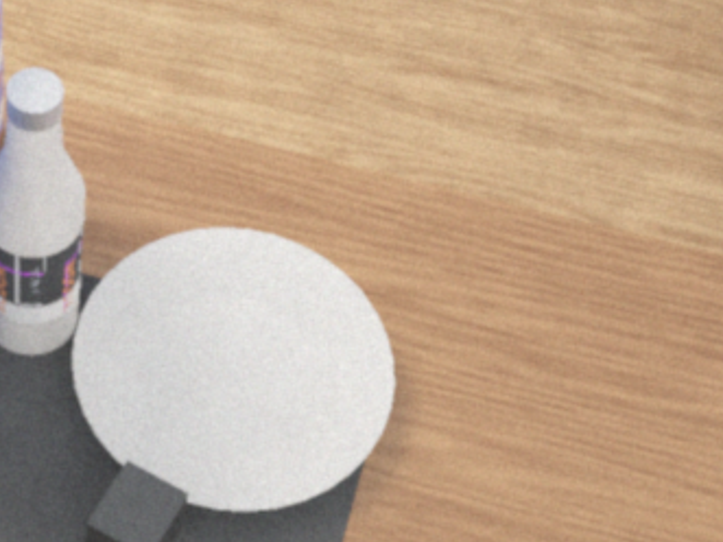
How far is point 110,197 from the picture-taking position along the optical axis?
109.0 centimetres

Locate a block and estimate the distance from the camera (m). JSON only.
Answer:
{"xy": [134, 525], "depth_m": 0.909}

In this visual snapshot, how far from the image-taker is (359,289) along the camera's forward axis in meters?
1.062

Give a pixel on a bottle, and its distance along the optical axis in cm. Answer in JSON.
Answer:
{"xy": [31, 221], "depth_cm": 89.3}

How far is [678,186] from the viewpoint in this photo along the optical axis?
2307 millimetres

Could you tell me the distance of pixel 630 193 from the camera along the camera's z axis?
7.501ft

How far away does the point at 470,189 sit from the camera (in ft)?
7.359

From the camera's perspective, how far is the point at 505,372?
1.072m

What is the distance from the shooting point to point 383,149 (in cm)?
225.3
